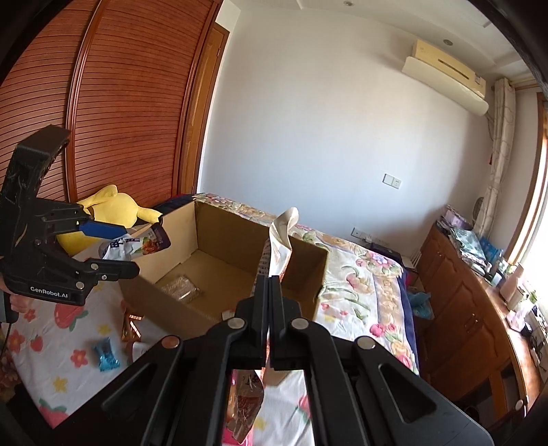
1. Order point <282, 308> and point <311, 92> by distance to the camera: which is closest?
Point <282, 308>.
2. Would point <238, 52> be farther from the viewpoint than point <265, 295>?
Yes.
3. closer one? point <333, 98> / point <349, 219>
Point <333, 98>.
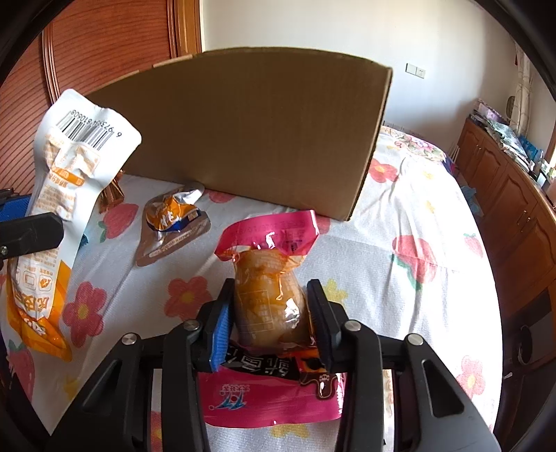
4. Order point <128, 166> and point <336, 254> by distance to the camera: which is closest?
Point <336, 254>.
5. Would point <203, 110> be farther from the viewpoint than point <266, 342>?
Yes.
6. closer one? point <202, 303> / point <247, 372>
Point <247, 372>.
